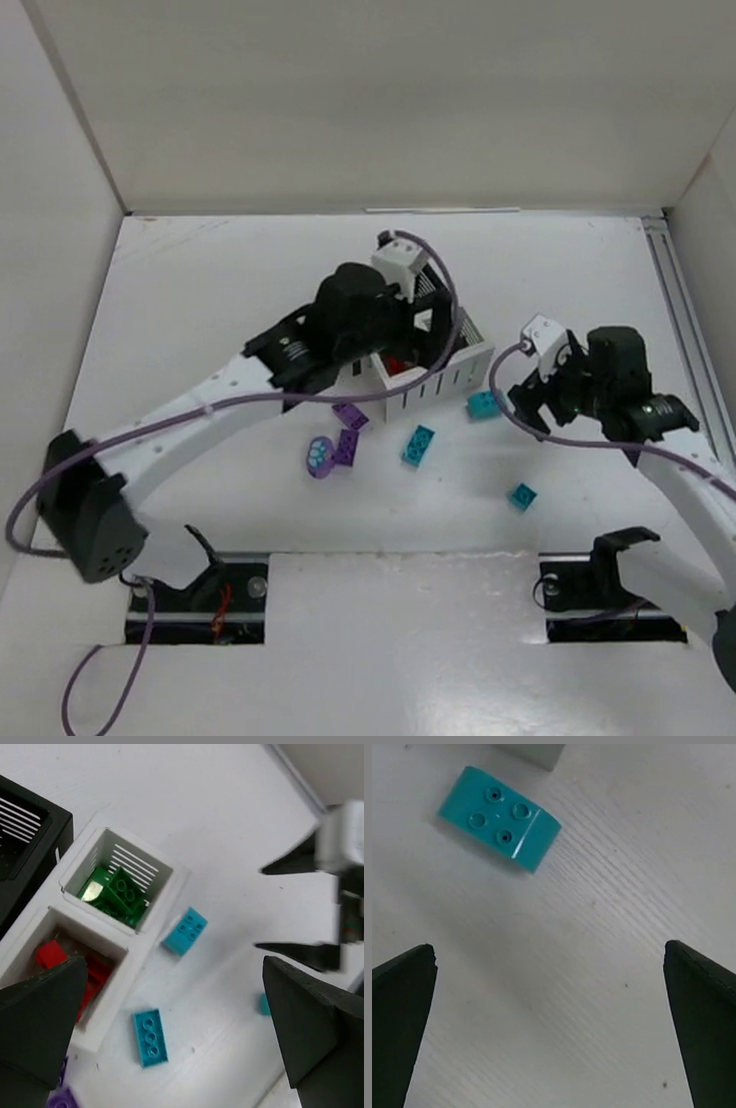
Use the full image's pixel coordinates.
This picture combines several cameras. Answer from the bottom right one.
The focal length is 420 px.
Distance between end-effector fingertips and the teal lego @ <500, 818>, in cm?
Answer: 9.4 cm
